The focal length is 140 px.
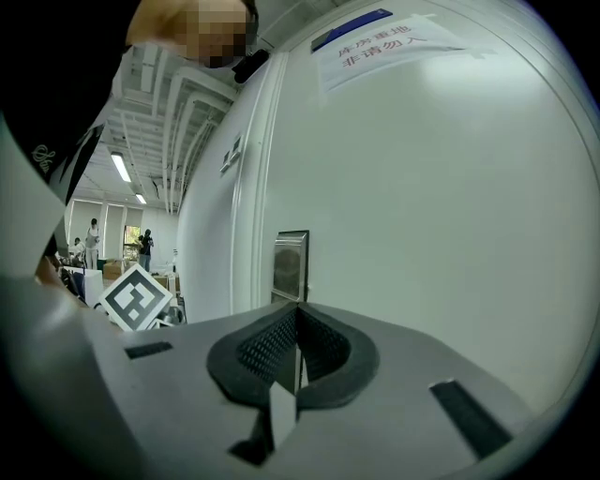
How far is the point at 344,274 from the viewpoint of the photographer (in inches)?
6.70

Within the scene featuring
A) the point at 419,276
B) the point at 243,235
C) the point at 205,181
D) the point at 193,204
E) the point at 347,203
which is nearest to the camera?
the point at 419,276

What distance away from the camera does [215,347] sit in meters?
0.045

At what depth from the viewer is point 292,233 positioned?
0.767 ft

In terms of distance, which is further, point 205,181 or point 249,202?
point 205,181

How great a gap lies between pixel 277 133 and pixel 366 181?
273 millimetres

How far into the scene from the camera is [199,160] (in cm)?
161.4

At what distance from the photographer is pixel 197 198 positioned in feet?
3.647

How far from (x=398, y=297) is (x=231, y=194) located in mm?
523

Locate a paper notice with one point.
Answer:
(380,38)

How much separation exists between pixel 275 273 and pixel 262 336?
0.186m

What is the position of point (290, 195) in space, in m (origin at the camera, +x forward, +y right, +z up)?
(0.250, -0.018, 0.073)

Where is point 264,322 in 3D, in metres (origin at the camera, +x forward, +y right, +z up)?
(0.070, -0.019, -0.047)

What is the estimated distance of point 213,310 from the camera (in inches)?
21.03

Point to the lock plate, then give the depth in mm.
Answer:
(292, 265), 221 mm

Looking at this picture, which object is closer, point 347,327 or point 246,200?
point 347,327

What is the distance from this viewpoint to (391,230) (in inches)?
5.43

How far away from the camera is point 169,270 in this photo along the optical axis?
3599mm

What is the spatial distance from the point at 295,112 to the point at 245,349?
40.3cm
